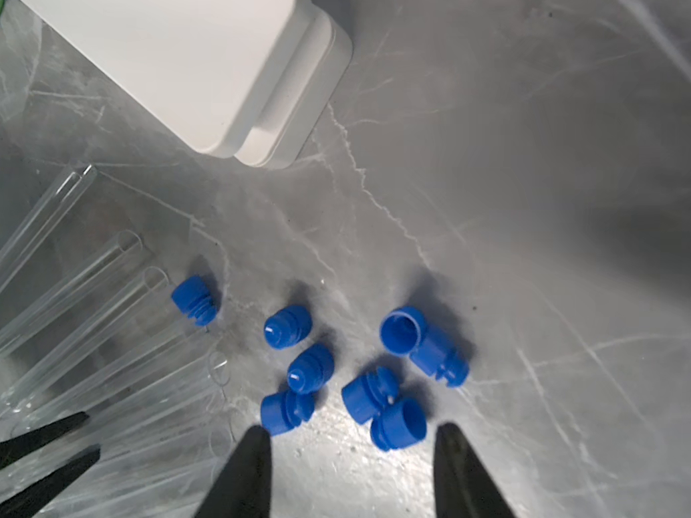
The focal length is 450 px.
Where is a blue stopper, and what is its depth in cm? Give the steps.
Pixel: (311, 369)
Edge pixels: (290, 388), (331, 353)
Span in the image = sqrt((331 - 290)**2 + (388 - 353)**2) = 54 px
Physical span ~ 2.2 cm
Depth = focal length * physical span / span in the image = 450 * 2.2 / 54 = 18.3 cm
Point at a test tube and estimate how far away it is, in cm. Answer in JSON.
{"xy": [75, 178], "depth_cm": 26.3}
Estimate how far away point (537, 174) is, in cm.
16.6
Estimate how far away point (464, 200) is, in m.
0.18
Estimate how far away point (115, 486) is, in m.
0.24
